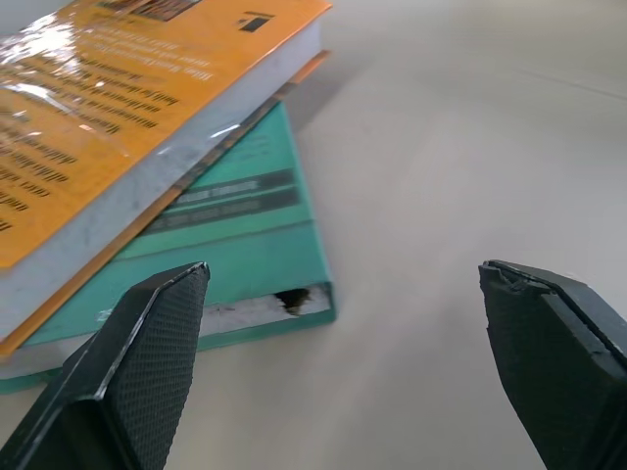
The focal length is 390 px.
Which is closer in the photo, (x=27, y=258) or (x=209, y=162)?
(x=27, y=258)

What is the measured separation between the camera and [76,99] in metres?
0.18

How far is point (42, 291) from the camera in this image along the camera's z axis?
131mm

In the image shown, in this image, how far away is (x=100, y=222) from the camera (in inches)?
5.59

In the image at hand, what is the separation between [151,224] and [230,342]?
0.06m

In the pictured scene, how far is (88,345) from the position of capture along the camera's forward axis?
0.207 ft

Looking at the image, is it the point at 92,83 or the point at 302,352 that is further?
the point at 92,83

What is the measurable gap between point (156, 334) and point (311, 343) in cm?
8.1

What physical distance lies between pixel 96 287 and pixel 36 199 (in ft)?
0.12

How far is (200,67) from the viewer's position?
18.7 cm

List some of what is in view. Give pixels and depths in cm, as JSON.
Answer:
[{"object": "book", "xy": [119, 117], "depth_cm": 16.6}]

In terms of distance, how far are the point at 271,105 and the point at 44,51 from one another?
138 millimetres

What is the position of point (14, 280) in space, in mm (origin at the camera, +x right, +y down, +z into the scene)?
(-93, 15, 121)

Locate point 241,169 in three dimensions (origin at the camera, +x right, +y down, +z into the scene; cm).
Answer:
(-3.0, -3.0, 17.9)

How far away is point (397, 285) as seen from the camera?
15.0 cm

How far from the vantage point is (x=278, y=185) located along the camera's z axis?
0.17 meters

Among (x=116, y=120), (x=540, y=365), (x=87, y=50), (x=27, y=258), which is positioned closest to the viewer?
(x=540, y=365)

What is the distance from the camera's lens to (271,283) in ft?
0.45
